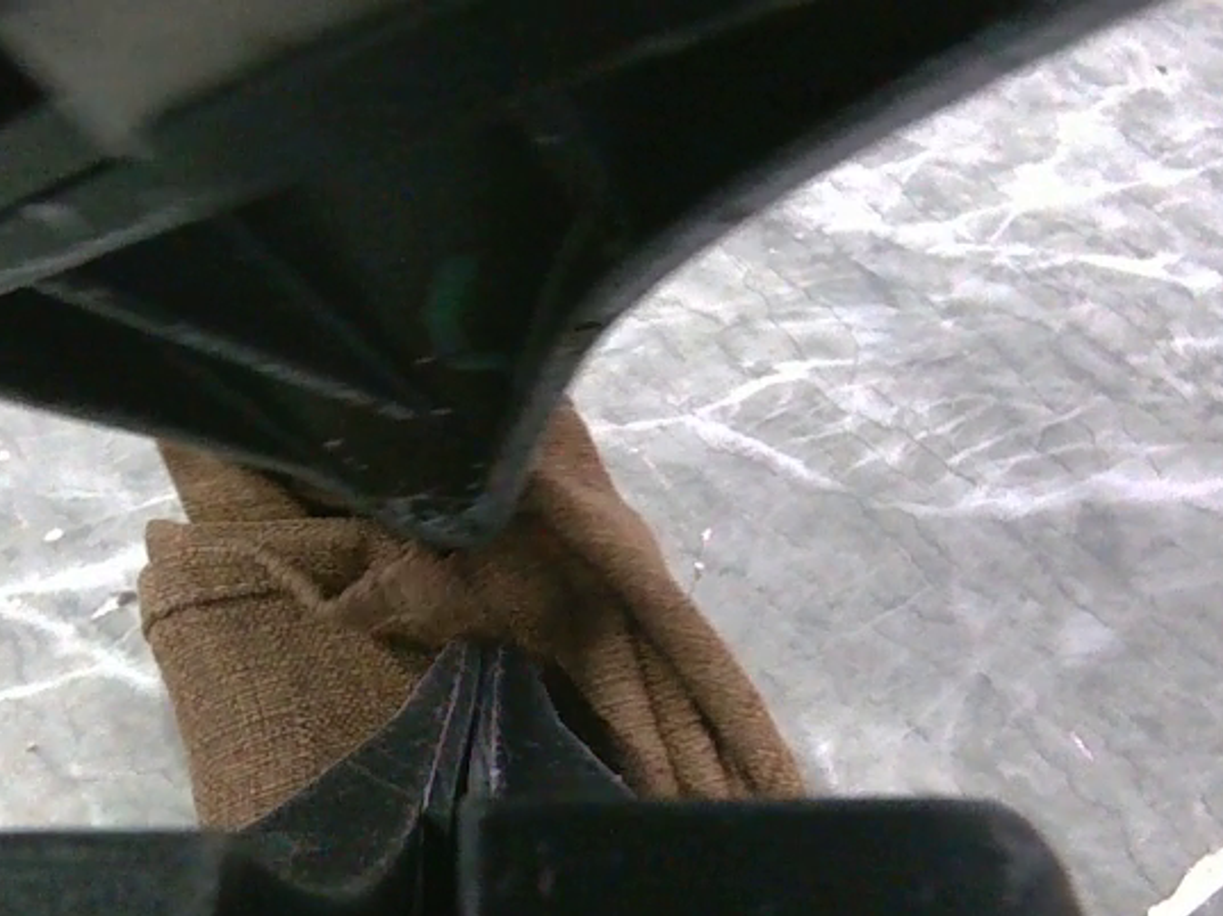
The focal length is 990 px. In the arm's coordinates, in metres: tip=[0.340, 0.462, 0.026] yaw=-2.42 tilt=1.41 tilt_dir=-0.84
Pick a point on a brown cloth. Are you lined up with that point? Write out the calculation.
Brown cloth: at (306, 609)
Spot straight below the gripper: (489, 666)
Error right in the picture ≈ -0.028 m
Error up in the picture ≈ 0.010 m
Picture right, in the arm's axes = (cos(yaw), sin(yaw)) = (cos(-2.42), sin(-2.42)) = (-0.751, -0.661)
Picture up, in the arm's axes = (-sin(yaw), cos(yaw)) = (0.661, -0.751)
Move = error right · picture right + error up · picture up = -0.028 · (-0.751, -0.661) + 0.010 · (0.661, -0.751) = (0.028, 0.011) m
New position = tip + move = (0.340, 0.462) + (0.028, 0.011) = (0.368, 0.473) m
Length of the move = √(0.028² + 0.011²) = 0.030 m
Lined up (within 0.02 m)? 0.030 ≥ 0.02, so no
